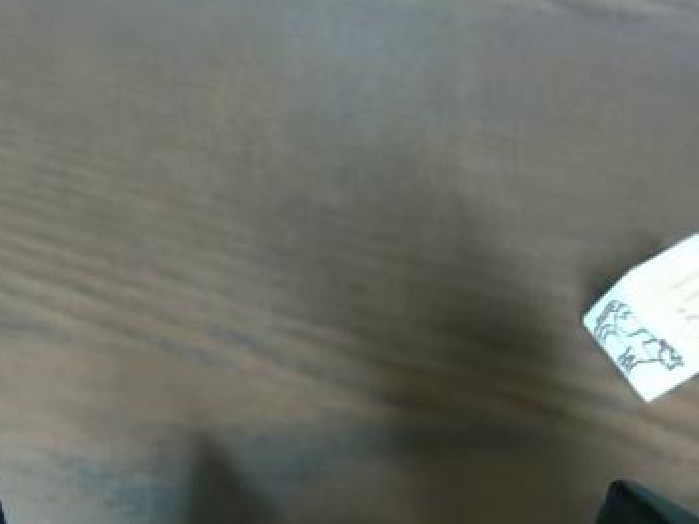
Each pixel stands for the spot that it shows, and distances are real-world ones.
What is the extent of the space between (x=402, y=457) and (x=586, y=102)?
0.510 ft

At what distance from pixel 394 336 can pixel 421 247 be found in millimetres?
34

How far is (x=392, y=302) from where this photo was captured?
0.667 ft

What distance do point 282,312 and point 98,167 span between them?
84mm

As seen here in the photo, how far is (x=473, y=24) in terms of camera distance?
269 mm

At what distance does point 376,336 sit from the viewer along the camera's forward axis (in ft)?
0.646

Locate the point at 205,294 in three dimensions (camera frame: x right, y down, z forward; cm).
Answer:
(-4.5, 1.0, 19.8)

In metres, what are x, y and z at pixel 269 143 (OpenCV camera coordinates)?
(-0.029, -0.042, 0.229)

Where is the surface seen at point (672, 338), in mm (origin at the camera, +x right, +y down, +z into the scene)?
(84, 20, 175)

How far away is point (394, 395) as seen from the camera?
189mm

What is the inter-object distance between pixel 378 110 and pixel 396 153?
21mm

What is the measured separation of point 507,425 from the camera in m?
0.188

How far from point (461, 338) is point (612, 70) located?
0.444 ft

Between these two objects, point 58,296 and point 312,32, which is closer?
point 58,296

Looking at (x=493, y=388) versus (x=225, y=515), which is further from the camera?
(x=493, y=388)

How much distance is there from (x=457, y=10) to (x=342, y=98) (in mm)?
69

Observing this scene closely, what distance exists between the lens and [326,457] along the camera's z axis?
17.8 centimetres

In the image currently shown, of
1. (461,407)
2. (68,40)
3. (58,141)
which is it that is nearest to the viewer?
(461,407)

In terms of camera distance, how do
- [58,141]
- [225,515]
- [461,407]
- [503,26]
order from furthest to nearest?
[503,26] > [58,141] > [461,407] > [225,515]

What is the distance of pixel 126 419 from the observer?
0.176 meters

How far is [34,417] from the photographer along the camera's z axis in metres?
0.173

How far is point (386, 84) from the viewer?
248mm
